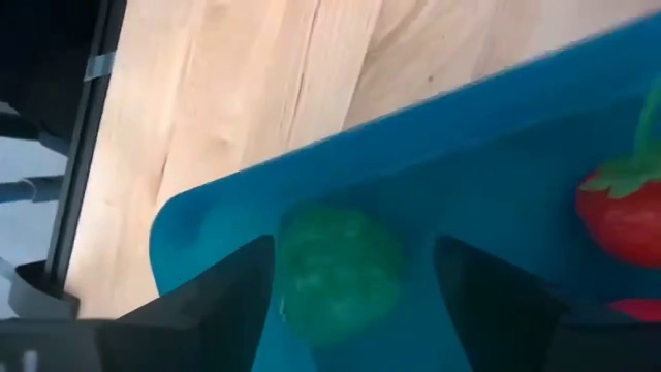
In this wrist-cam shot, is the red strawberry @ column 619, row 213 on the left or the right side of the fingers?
Right, judging by the image.
